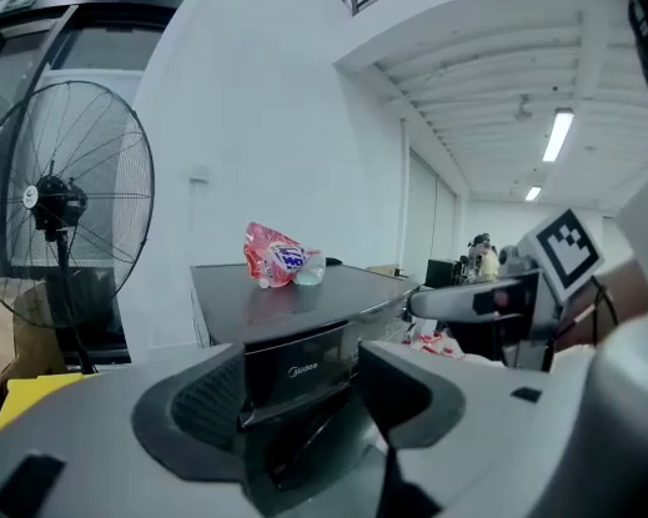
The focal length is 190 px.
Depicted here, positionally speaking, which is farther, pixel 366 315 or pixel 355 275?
pixel 355 275

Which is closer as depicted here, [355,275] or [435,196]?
[355,275]

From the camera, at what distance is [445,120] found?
198.3 centimetres

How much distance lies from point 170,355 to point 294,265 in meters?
0.655

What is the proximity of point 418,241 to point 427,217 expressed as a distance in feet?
1.730

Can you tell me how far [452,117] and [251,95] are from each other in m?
2.576

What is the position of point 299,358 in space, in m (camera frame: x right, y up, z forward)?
(-0.032, -0.140, 0.245)

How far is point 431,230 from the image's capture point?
9.976ft

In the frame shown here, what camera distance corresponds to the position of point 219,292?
14.30 inches

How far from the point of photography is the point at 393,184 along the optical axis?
1.802 meters

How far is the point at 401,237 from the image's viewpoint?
6.440 ft

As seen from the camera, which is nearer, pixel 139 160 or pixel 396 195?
pixel 139 160

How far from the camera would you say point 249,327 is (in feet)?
0.839

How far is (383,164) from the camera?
1.636 meters

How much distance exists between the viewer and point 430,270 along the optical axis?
2.333 metres

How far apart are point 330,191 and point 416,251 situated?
194.7cm

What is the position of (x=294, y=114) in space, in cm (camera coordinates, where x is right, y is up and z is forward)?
(-16.5, 88.9, 95.7)

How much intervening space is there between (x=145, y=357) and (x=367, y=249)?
1660 millimetres

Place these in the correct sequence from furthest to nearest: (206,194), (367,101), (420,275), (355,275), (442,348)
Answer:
(420,275), (367,101), (442,348), (206,194), (355,275)

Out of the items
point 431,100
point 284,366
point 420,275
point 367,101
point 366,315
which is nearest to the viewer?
point 284,366

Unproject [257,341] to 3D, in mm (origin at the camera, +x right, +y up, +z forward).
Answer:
(-85, -110, 227)

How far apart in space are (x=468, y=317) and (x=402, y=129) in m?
2.449

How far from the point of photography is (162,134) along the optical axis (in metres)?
0.549
